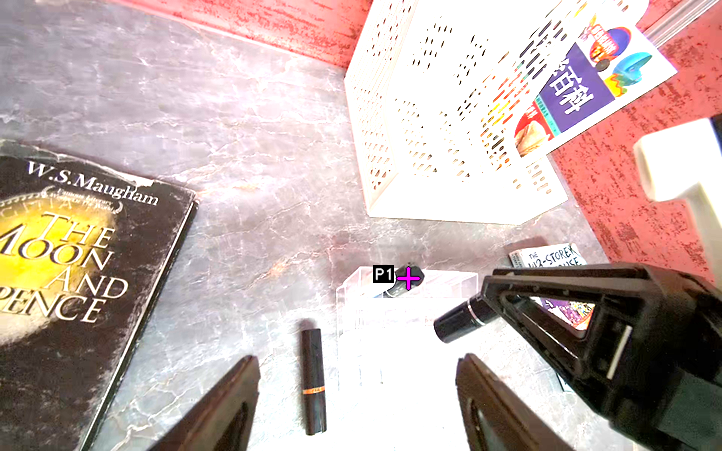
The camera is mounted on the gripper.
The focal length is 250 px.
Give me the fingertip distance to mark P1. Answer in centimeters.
12.3 centimeters
